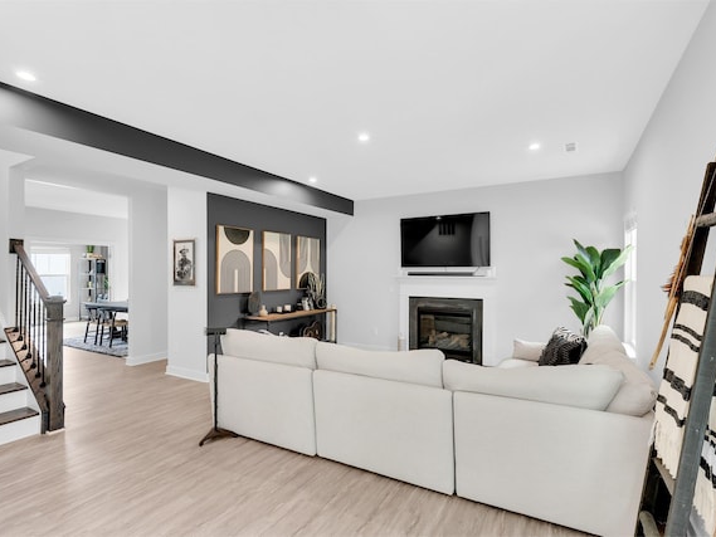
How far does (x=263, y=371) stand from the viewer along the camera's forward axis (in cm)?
294

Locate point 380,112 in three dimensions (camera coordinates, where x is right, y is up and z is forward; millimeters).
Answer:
(175, 1211, 2957)

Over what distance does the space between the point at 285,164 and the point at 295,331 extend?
299 cm

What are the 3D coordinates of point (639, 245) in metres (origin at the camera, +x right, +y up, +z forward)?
(2.41, 0.19, 3.26)

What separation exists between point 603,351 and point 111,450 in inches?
147

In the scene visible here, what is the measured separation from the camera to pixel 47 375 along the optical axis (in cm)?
334

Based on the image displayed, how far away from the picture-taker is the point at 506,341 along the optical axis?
5390 millimetres

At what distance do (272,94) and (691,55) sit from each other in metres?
2.45

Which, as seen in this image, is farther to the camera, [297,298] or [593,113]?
[297,298]

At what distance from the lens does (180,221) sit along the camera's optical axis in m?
5.00

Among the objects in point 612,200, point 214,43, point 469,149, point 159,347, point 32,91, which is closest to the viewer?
point 214,43

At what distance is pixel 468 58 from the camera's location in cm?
221

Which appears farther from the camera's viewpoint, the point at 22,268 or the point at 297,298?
the point at 297,298

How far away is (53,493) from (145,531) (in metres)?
0.84

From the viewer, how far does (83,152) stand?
120 inches

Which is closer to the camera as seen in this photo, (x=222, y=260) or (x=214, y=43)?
(x=214, y=43)

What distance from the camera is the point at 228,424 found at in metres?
3.19

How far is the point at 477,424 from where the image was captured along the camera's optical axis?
2.18 metres

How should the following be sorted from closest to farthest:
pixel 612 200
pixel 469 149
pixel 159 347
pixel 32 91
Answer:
pixel 32 91
pixel 469 149
pixel 612 200
pixel 159 347

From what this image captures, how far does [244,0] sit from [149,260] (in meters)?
4.92

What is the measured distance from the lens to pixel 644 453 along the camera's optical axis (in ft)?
6.02

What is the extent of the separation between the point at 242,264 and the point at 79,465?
9.73ft

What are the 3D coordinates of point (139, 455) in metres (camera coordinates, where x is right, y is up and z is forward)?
(-1.63, -1.40, 2.84)
